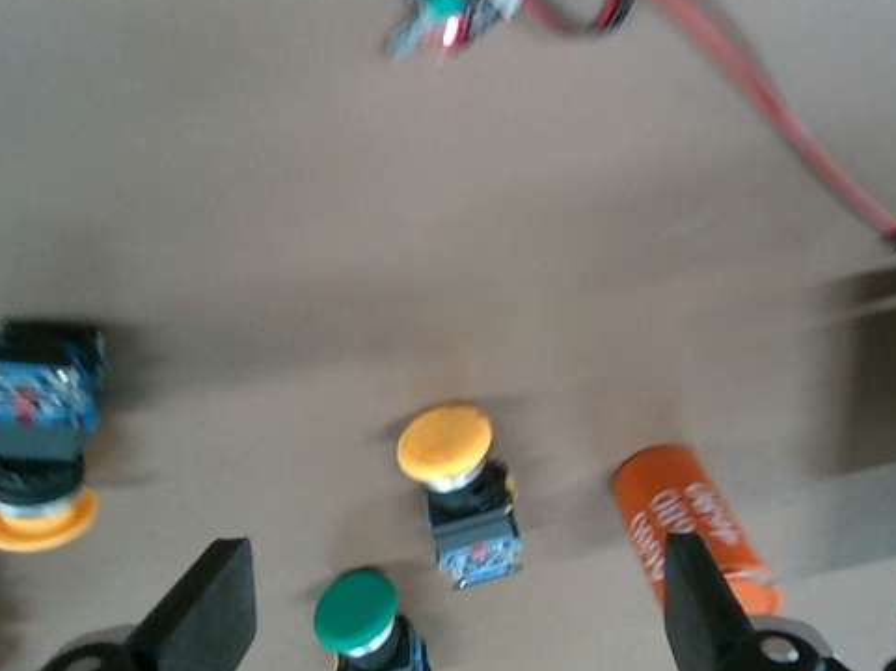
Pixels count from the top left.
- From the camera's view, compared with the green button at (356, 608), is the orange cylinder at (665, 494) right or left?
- Right.
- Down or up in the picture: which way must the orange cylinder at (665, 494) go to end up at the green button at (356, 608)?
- Down.
